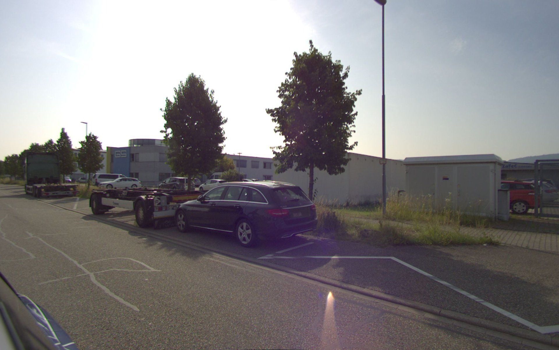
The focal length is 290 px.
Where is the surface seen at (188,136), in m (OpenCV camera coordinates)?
(-3.75, -1.56, 12.58)

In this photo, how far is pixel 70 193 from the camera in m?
22.9

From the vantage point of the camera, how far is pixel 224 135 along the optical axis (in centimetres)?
1427

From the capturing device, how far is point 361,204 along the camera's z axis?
17109 millimetres

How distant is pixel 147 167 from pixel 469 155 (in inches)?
1924

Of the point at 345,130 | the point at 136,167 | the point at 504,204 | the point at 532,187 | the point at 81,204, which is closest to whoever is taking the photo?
the point at 345,130

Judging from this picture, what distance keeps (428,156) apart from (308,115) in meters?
6.05

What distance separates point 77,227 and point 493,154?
46.2 feet

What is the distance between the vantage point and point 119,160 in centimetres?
5335

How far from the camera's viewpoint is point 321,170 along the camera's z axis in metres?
9.34

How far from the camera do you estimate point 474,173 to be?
33.2 ft

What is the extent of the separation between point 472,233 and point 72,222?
13.0 meters

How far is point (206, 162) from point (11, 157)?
65046 millimetres

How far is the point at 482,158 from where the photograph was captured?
32.7 ft

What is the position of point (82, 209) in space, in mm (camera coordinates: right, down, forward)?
(-10289, 1848, 15504)

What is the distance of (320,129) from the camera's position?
27.5 feet

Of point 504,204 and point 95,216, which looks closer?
point 504,204

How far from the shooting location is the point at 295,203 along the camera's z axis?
21.3 feet

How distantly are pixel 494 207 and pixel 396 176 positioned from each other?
39.3 ft

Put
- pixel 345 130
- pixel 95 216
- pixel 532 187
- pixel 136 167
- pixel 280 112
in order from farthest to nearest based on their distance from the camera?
pixel 136 167
pixel 95 216
pixel 532 187
pixel 345 130
pixel 280 112

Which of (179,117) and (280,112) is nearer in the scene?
(280,112)

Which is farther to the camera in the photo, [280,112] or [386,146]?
[386,146]

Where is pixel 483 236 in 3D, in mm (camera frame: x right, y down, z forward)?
(5230, 1511, 7288)
